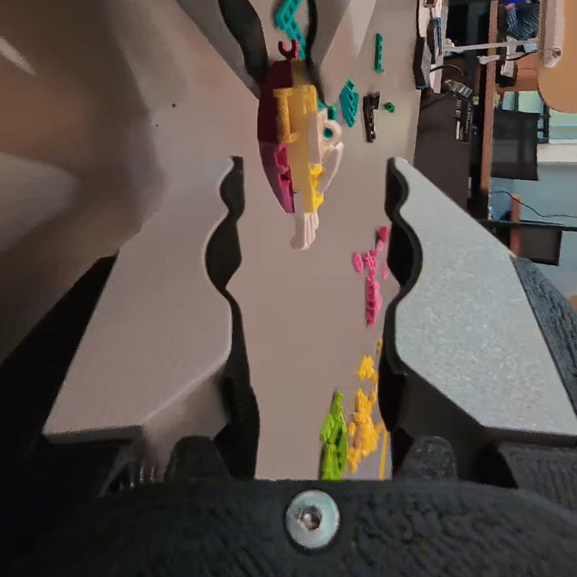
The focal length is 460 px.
**Question:** What is the distance between the spot at (561, 194) and the spot at (178, 470), measured point to point? In mm, please.
**Answer:** 4377

**Question:** If you measured from the camera, would the spot at (71, 216) or the spot at (471, 447) be closer?
**Answer:** spot at (471, 447)

**Question:** If I'm looking through this camera, how far away is the spot at (427, 110)? In mm, please.
**Answer:** 669

**Question:** Compared with the spot at (460, 345), is the spot at (561, 194) farther from the camera? (Y/N)
**Answer:** Y

**Question:** how far the spot at (427, 110) from the spot at (294, 28)
In mm, please.
**Answer:** 529

**Question:** Need to know the nearer one: the spot at (178, 470) or the spot at (294, 28).
**Answer:** spot at (178, 470)

**Question:** So how far is the spot at (471, 447) from the spot at (460, 345)? In mm, please.
**Answer:** 15

